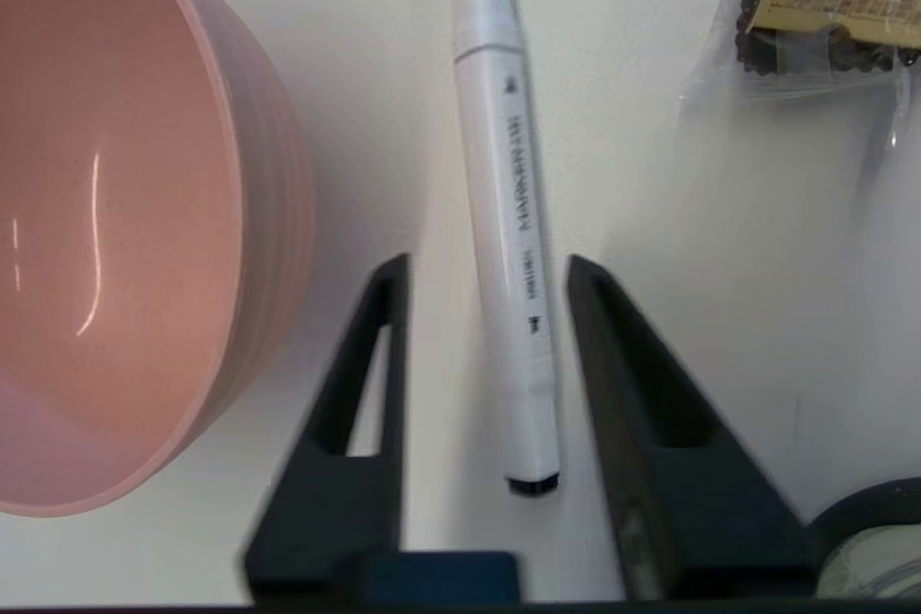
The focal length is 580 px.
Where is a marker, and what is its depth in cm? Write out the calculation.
Position in the image: (488, 34)
Opposite edges: (474, 235), (541, 228)
Span in pixels = sqrt((541 - 474)**2 + (235 - 228)**2) = 67 px
Physical span ~ 2.0 cm
Distance = focal length * physical span / span in pixels = 580 * 2.0 / 67 = 17.3 cm
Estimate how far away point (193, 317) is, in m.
0.189
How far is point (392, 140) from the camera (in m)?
0.179
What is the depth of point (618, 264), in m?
0.161
